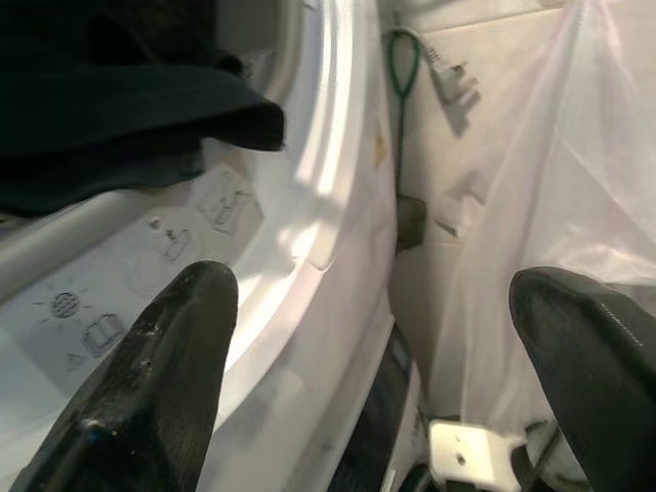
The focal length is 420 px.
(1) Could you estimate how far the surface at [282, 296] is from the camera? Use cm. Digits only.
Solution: 25.7
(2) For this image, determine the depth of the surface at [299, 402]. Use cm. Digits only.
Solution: 25.6
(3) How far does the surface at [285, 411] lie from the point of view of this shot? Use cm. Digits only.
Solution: 24.5
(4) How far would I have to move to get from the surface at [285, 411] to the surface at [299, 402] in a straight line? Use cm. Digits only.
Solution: 1.3
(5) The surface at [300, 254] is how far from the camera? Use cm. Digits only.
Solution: 27.4
